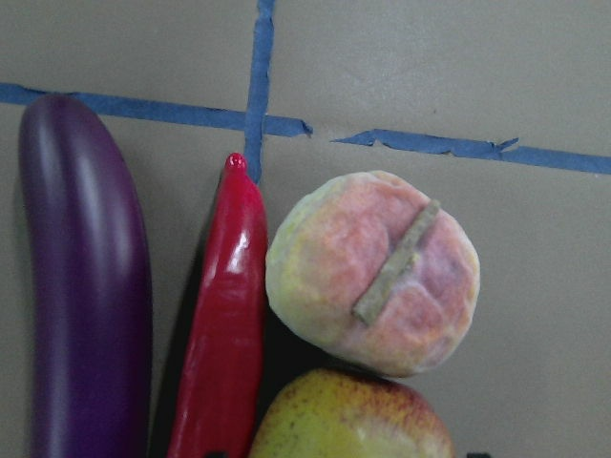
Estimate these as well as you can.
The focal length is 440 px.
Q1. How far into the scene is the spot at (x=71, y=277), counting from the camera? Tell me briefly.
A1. Close to 162 mm.

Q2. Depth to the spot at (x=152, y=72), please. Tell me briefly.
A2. Roughly 215 mm.

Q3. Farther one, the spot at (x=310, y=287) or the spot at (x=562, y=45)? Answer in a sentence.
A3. The spot at (x=562, y=45), it's more distant.

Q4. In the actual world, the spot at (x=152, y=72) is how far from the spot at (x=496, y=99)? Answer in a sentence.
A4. I get 179 mm.

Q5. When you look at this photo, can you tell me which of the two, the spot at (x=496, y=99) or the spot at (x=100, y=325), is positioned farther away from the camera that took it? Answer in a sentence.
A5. It would be the spot at (x=496, y=99).

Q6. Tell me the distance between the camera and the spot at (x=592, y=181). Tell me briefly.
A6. Roughly 236 mm.

